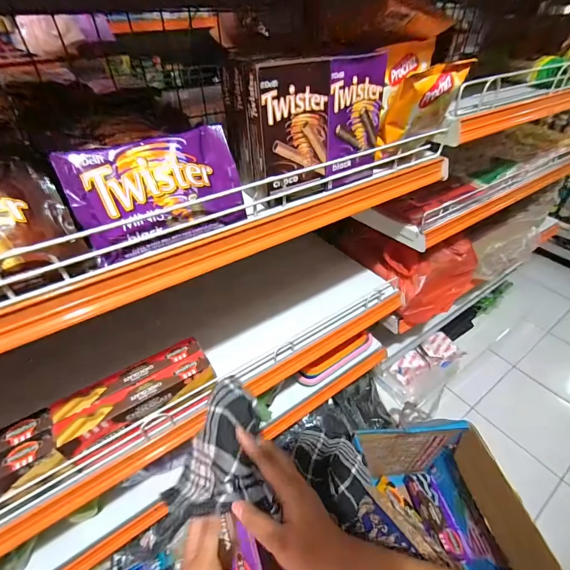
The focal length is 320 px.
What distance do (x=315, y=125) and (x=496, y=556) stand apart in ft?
3.137

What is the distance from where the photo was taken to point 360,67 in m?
0.377

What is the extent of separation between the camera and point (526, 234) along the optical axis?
0.934 metres

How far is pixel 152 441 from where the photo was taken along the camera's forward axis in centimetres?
49.1

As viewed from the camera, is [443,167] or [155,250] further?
[443,167]

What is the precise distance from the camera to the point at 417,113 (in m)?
0.416

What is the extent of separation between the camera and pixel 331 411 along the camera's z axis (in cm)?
90.8

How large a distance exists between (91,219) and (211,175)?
0.123m

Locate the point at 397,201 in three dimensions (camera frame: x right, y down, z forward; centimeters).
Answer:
(25.6, -18.7, 73.5)

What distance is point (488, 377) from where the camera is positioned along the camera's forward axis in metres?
1.215

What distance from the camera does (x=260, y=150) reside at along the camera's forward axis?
363 mm

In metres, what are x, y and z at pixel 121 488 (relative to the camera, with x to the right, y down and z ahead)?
(-0.304, 0.379, 0.583)

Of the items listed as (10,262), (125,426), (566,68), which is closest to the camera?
(10,262)

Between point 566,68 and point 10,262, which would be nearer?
point 10,262

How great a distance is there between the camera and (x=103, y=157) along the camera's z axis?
0.292 meters

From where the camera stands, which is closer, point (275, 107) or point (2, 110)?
point (275, 107)

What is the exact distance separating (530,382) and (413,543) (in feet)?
3.531

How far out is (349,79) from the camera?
37.4 cm

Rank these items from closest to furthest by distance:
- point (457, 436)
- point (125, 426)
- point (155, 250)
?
point (155, 250) < point (125, 426) < point (457, 436)

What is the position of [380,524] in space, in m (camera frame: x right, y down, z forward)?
(0.132, 0.332, 0.418)

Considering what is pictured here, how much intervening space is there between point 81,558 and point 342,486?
0.510 m

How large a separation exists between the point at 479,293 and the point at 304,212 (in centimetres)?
100.0

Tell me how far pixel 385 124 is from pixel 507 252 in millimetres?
715
